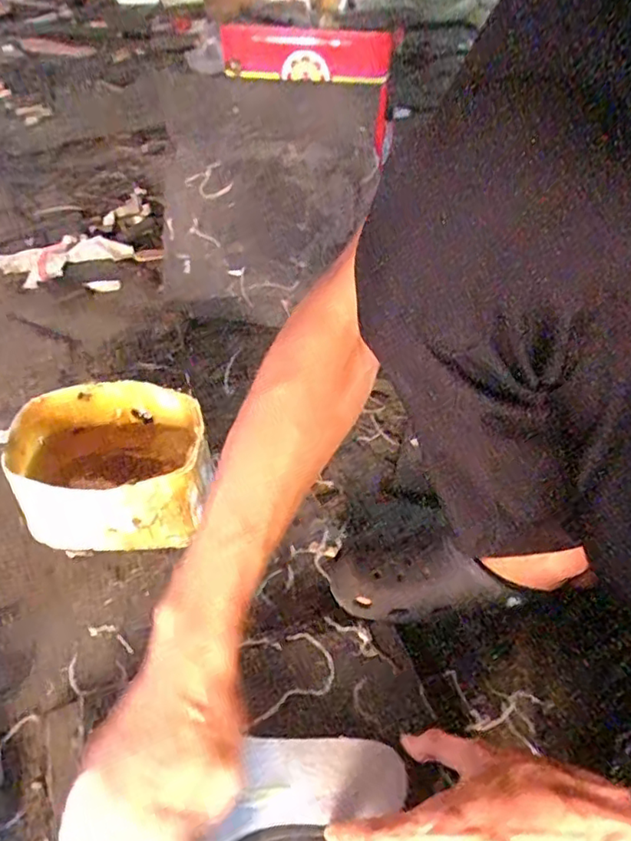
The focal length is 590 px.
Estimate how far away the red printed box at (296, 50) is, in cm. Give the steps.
Edges: (220, 48), (391, 59)
Actual size ≈ 24.5 cm
Size in pixels = √((391 − 220)² + (59 − 48)²) = 171 px
Distance = focal length × actual size / size in pixels = 590 × 24.5 / 171 = 84.5 cm
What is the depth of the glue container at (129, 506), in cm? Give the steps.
Edges: (1, 466), (211, 466)
Actual size ≈ 22.0 cm
Size in pixels = 211 − 1 = 210 px
Distance = focal length × actual size / size in pixels = 590 × 22.0 / 210 = 61.8 cm
